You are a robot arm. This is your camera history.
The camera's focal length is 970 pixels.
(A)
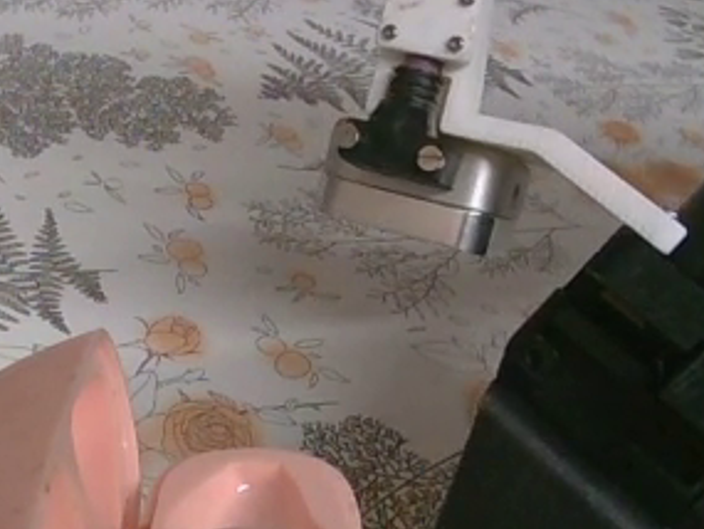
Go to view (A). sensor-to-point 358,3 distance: 53.7 centimeters
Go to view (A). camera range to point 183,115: 40.3 centimeters
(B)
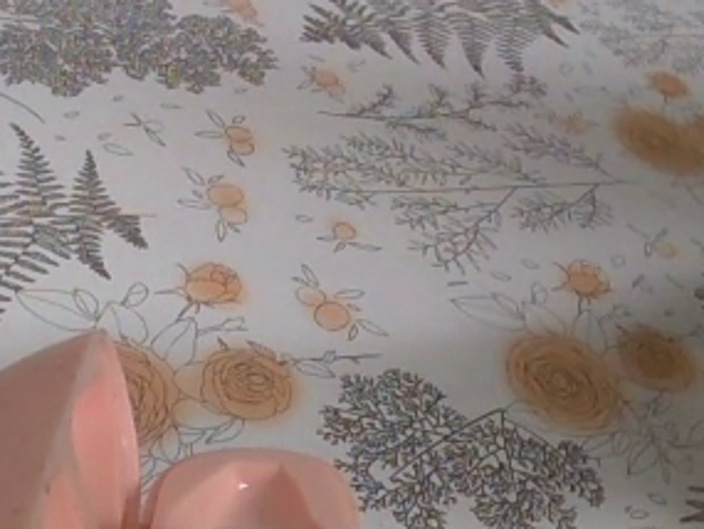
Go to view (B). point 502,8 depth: 50.4 centimeters
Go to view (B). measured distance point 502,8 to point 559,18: 3.0 centimeters
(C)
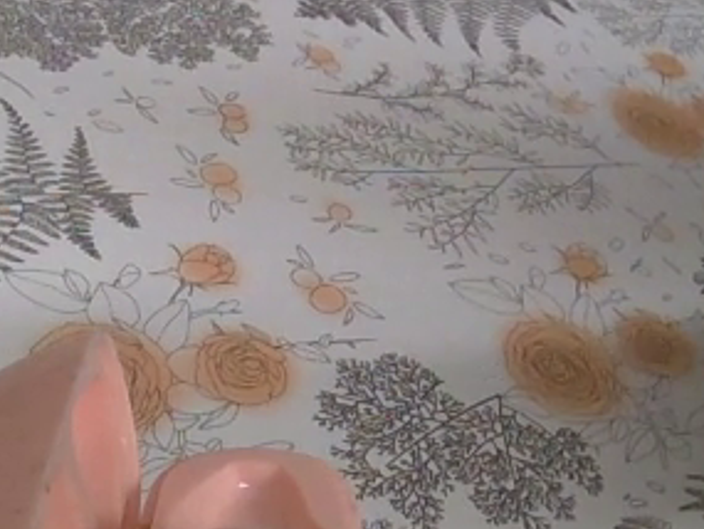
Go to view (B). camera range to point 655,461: 30.5 centimeters
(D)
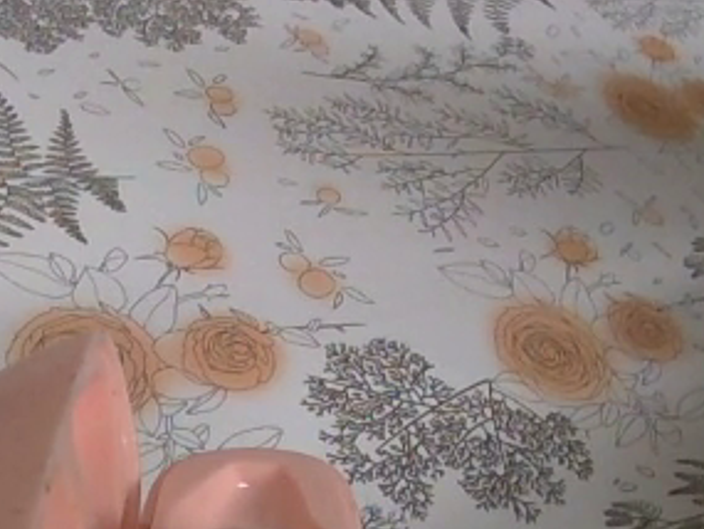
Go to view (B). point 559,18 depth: 51.2 centimeters
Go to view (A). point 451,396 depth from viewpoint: 31.7 centimeters
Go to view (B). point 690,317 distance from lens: 36.4 centimeters
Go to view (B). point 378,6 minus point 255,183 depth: 12.3 centimeters
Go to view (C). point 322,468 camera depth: 9.2 centimeters
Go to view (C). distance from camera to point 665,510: 28.5 centimeters
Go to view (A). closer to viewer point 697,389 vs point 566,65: point 697,389
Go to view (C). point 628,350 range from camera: 33.1 centimeters
